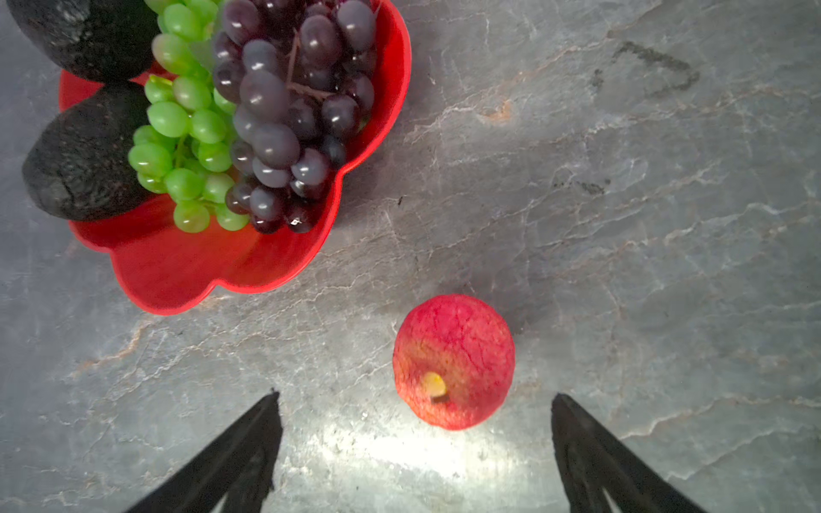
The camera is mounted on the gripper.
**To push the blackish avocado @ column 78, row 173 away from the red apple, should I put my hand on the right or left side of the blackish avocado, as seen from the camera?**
Right.

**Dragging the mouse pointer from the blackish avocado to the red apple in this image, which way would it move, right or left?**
Right.

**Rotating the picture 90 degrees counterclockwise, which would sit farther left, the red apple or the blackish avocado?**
The blackish avocado.

